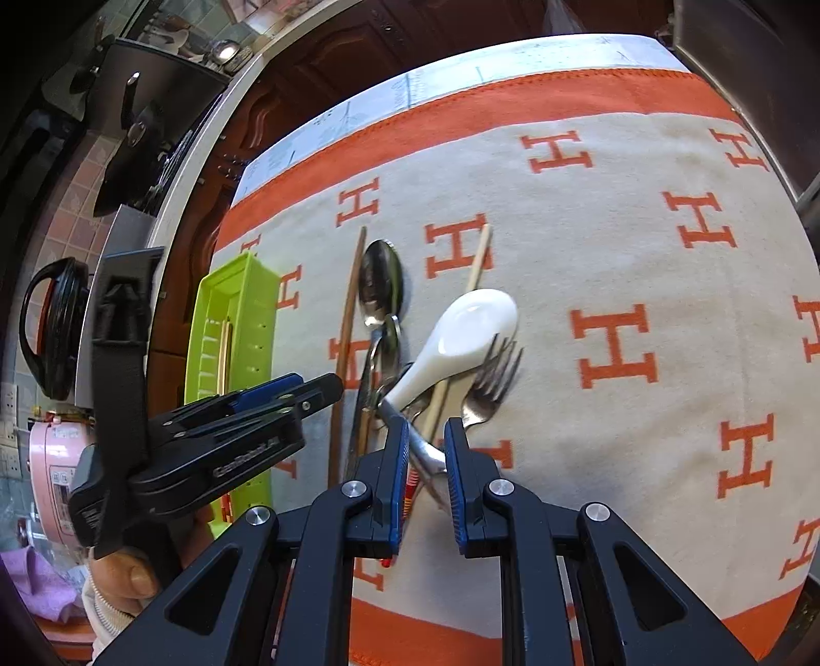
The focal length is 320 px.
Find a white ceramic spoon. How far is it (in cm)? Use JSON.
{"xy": [459, 340], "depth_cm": 17.4}
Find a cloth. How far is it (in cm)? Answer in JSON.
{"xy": [653, 257], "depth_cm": 14.4}
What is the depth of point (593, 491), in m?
0.141
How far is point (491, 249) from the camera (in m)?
0.192
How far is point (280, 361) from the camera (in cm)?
26.5
